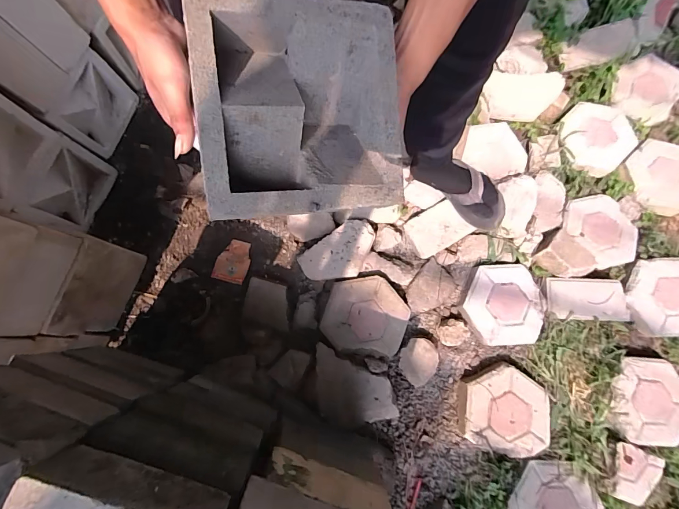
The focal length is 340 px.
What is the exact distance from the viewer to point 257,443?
55.3 centimetres

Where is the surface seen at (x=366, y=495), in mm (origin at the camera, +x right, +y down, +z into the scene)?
(41, 369, 528)

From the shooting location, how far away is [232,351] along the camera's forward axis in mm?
833

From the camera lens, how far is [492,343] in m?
0.85

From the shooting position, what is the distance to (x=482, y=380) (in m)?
0.81

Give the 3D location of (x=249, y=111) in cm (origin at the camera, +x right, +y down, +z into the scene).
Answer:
(-8.3, -13.3, 31.9)

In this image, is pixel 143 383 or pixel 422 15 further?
pixel 143 383

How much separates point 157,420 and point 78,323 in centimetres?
36.3

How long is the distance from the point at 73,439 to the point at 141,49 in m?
0.44

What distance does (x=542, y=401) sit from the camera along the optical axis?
0.82 meters

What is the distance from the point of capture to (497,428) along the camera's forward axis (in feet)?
2.60

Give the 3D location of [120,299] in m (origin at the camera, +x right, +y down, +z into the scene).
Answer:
(-0.529, 0.108, 0.831)

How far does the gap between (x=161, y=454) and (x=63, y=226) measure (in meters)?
0.70

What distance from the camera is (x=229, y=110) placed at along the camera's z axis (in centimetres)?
31.2

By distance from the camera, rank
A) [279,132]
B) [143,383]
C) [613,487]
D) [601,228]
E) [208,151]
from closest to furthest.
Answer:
[208,151]
[279,132]
[143,383]
[613,487]
[601,228]

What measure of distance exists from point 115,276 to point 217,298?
23.1 centimetres

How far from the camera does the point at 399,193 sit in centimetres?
37.0

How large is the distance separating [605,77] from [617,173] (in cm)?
29.1

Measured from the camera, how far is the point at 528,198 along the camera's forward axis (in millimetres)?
906

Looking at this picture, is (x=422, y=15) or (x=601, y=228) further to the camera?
(x=601, y=228)

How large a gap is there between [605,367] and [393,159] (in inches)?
34.06

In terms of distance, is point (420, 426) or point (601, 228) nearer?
point (420, 426)

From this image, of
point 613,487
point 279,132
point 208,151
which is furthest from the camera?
point 613,487
